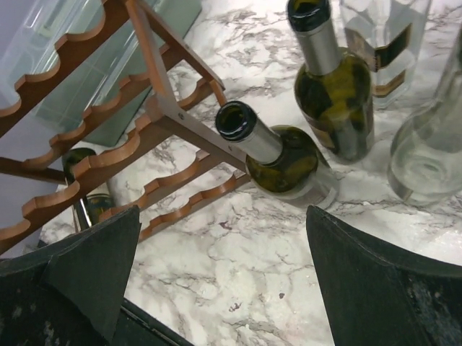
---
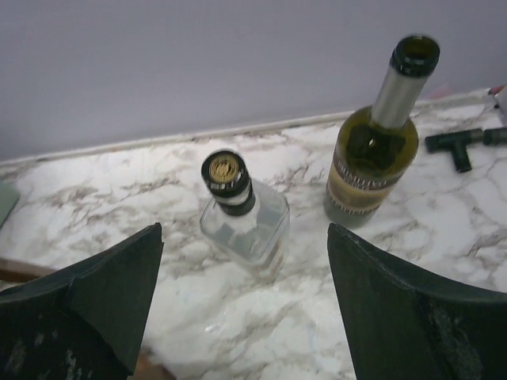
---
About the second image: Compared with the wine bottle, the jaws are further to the left in the image.
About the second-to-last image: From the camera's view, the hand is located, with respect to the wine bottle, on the left.
